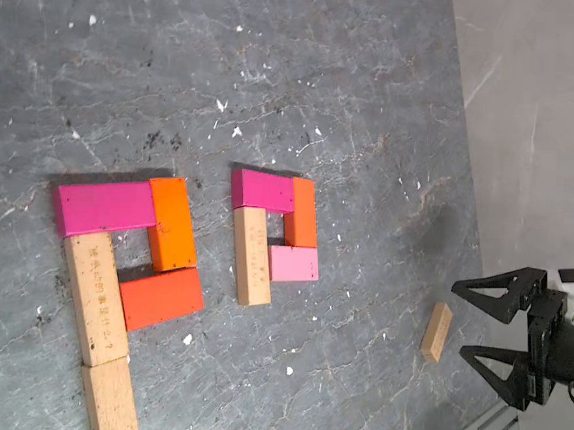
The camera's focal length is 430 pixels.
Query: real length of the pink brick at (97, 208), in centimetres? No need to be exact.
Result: Somewhere around 6 cm.
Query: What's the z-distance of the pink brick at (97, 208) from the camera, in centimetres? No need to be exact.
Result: 26 cm.
